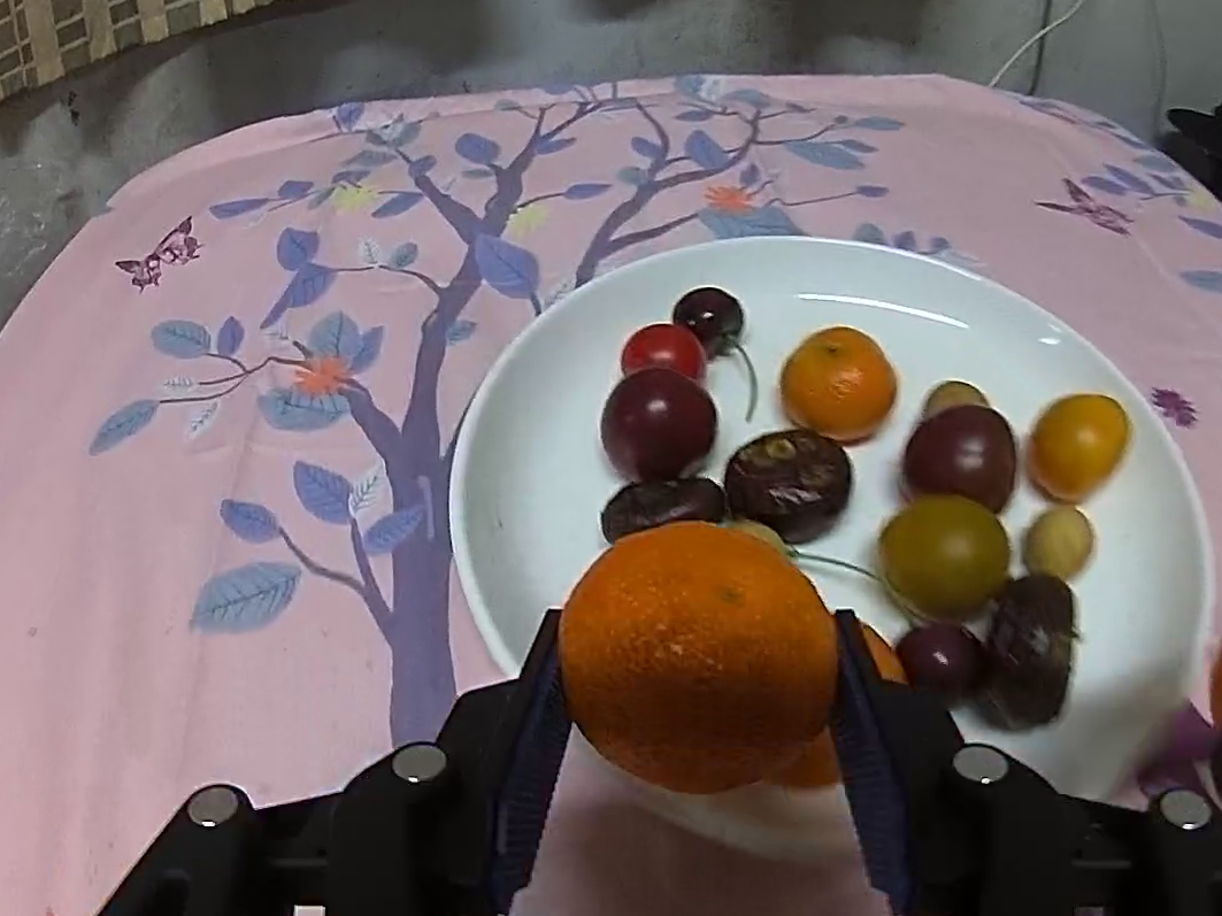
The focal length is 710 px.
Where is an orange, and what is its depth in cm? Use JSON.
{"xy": [697, 646], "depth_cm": 9.5}
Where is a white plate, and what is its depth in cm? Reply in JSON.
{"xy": [531, 475], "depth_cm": 23.1}
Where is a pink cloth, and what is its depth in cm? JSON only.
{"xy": [167, 563], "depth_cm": 20.7}
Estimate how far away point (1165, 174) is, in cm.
46.3
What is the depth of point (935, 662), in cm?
17.3
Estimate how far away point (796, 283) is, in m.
0.304
